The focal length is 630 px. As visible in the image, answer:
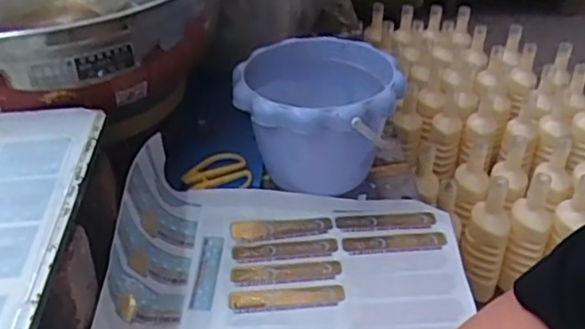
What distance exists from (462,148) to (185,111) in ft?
3.172

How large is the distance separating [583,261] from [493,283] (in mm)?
945

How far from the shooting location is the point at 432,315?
488 mm

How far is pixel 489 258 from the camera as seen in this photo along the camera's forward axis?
1188 millimetres

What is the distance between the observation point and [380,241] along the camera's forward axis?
55.9 centimetres

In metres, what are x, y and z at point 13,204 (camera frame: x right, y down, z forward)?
(-0.177, 0.026, 0.403)

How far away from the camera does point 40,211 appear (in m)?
0.395

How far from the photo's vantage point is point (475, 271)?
1226 mm

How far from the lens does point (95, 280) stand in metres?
0.431

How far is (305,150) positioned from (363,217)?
0.092m

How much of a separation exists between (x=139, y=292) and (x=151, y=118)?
0.188 meters

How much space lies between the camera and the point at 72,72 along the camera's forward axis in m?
0.486

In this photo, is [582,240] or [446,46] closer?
[582,240]

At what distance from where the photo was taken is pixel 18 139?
467 mm

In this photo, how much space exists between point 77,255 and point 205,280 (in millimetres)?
145

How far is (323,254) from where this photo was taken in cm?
55.2

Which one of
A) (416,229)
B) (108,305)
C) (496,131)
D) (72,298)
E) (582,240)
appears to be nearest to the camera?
(582,240)

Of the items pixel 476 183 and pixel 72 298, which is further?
pixel 476 183

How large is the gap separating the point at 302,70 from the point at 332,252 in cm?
21.1

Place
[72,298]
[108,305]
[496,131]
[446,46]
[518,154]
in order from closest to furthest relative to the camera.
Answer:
[72,298] < [108,305] < [518,154] < [496,131] < [446,46]

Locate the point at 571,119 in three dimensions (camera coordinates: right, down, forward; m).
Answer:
(0.702, -0.112, 1.559)

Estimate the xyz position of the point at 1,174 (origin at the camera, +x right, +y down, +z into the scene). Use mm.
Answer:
(-196, 7, 430)

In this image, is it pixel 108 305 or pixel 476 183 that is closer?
pixel 108 305
